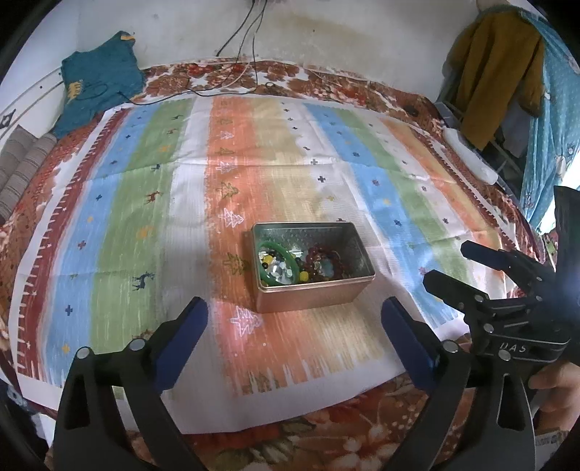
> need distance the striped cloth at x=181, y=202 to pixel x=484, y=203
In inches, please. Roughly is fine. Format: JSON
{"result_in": 39}
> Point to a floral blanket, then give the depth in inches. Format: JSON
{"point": [272, 73], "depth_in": 31}
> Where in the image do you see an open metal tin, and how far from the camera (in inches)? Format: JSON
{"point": [308, 300], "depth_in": 10}
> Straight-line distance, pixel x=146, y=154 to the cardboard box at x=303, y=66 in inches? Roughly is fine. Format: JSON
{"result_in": null}
